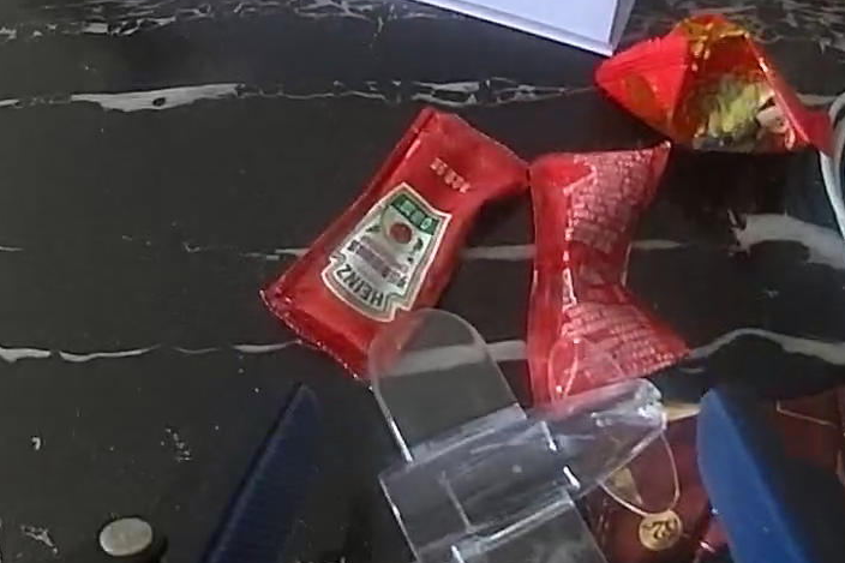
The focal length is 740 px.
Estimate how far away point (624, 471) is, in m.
0.15
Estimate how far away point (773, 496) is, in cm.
8.4
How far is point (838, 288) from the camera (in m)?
0.19
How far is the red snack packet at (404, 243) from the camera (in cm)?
19.0
